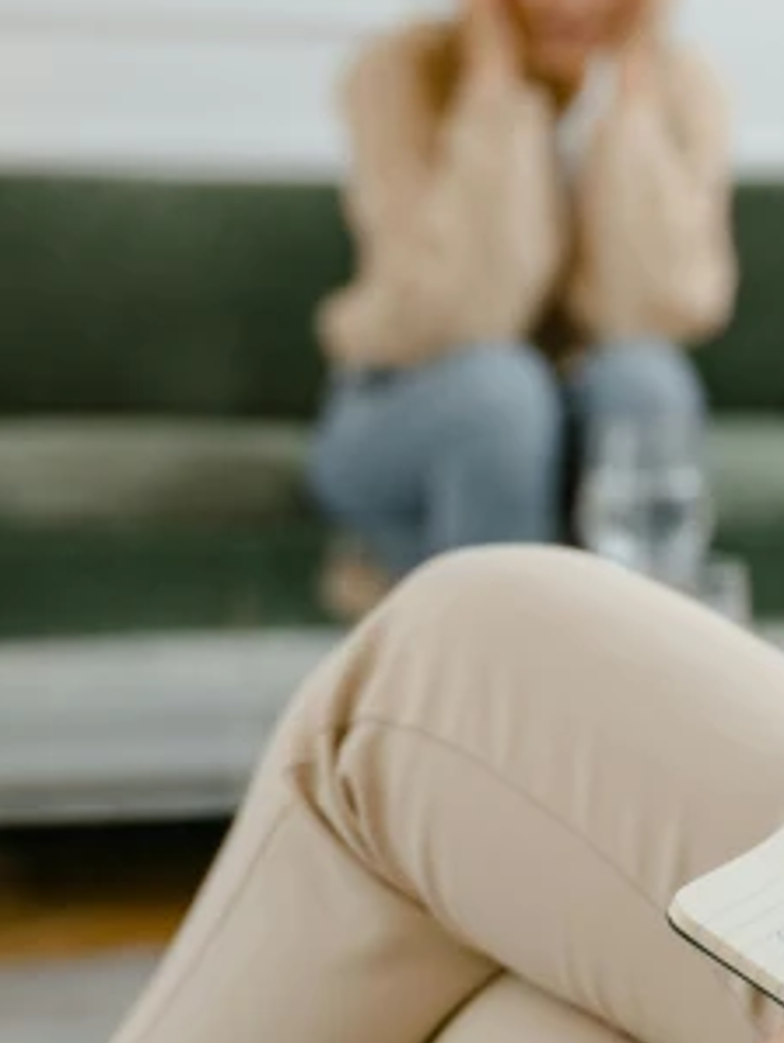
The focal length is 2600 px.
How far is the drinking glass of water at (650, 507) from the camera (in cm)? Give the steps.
Edge pixels: (674, 428), (674, 590)
Actual size ≈ 13.4 cm
Apparent size = 590 - 428 = 162 px
Distance from the camera = focal length × actual size / apparent size = 2600 × 13.4 / 162 = 215.1 cm
